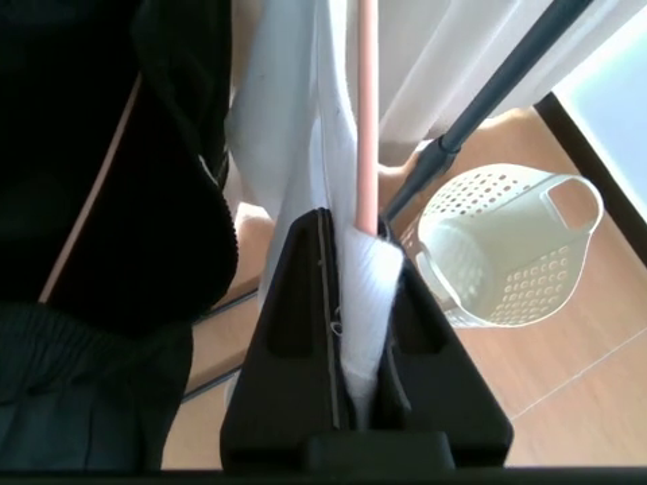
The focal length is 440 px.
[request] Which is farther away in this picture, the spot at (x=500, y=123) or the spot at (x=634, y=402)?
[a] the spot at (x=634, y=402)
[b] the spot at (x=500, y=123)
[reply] b
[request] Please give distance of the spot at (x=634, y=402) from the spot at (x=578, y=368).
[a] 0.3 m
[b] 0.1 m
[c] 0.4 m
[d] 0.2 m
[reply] d
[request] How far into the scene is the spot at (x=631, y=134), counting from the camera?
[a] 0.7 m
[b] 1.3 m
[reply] b
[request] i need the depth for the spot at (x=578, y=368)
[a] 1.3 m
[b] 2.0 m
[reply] a
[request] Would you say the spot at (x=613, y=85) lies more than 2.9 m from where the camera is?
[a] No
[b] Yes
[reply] a
